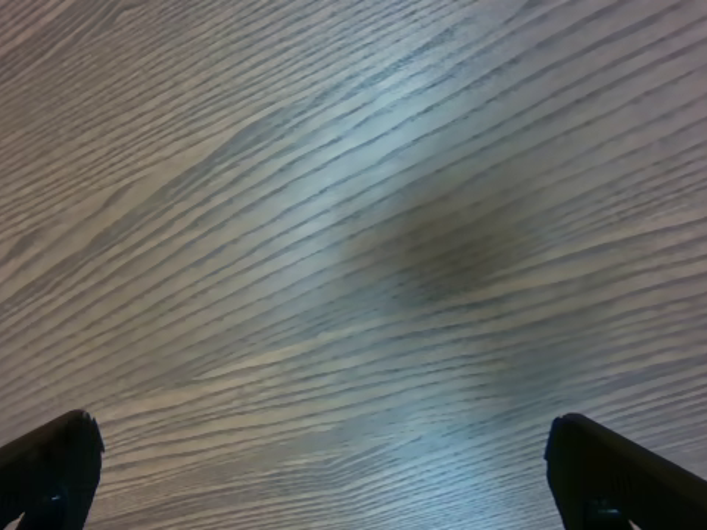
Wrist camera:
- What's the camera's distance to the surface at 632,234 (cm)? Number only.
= 23.5
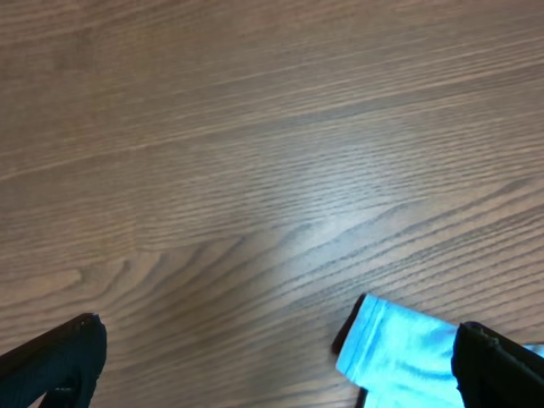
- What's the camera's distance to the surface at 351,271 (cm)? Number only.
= 28.9
